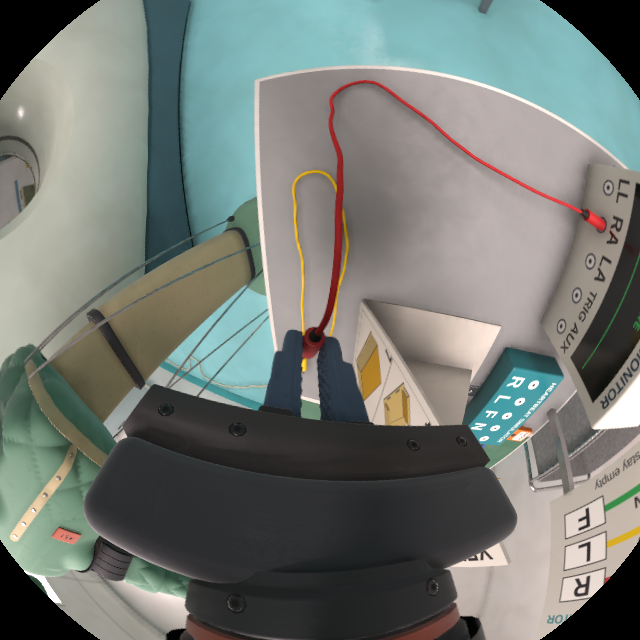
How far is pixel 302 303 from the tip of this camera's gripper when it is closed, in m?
0.174

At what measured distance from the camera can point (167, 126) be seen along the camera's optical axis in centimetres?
79.1

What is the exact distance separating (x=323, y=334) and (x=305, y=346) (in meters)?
0.013

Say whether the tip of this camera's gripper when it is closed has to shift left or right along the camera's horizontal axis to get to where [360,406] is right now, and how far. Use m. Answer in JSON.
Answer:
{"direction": "right", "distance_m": 0.023}

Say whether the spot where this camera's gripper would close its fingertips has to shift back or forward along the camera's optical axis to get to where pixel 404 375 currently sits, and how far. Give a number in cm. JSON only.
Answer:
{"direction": "forward", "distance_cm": 4.4}

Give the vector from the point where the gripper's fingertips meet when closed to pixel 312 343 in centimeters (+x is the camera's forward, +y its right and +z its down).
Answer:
(-1.8, 0.2, -0.4)

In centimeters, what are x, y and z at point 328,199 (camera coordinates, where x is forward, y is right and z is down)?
(23.2, 0.9, -13.1)

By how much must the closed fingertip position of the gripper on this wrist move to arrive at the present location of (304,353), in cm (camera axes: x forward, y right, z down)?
(-0.2, -0.4, 0.4)

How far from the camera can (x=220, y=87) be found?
2.406ft

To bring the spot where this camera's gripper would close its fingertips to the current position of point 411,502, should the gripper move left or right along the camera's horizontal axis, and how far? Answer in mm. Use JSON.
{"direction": "right", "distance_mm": 28}

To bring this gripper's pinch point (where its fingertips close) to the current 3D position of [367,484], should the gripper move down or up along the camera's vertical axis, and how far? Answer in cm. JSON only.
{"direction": "down", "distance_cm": 2.2}

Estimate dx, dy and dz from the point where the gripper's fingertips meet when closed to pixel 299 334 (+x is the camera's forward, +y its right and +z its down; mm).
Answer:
(-10, -6, -8)

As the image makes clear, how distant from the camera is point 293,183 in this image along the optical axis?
22.8 centimetres

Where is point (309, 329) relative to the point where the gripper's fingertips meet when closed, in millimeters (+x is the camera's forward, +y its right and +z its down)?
(-14, 0, -12)

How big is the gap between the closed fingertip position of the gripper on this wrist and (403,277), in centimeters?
16.1

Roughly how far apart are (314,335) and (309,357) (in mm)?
32

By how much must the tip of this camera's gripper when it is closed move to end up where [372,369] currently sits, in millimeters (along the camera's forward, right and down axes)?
(121, 70, 42)

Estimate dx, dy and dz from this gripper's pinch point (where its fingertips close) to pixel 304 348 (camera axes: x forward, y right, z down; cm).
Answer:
(-0.8, -0.3, 0.0)

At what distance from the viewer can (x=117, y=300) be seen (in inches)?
19.01
